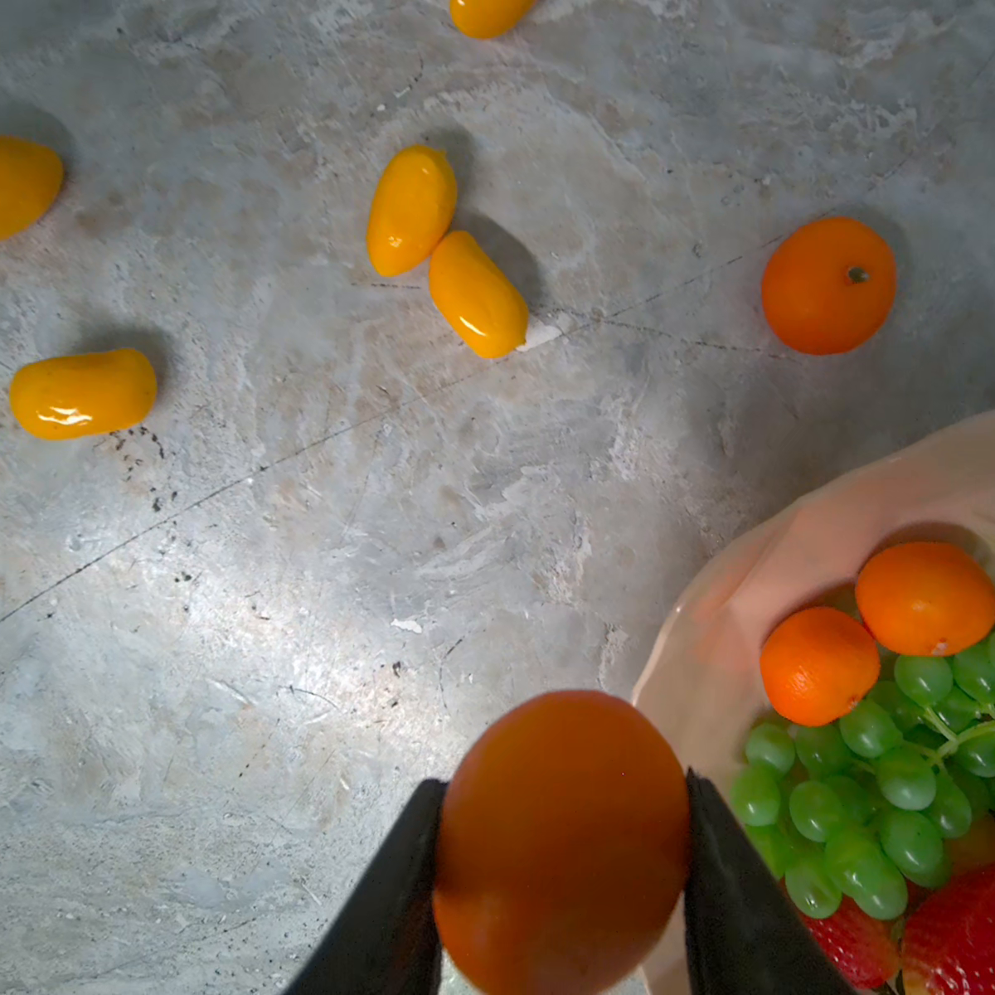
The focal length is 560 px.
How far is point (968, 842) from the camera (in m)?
0.20
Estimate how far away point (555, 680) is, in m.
0.23
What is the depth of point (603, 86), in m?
0.19
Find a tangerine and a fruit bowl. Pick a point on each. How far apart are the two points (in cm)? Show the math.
Tangerine: at (565, 813), depth ≈ 7.7 cm
Fruit bowl: at (990, 485), depth ≈ 18.0 cm
Gap across the image ≈ 14.5 cm
Depth gap = 18.0 − 7.7 = 10.3 cm
Total distance = √(gap across the image² + depth gap²) = √(14.5² + 10.3²) = 17.8 cm
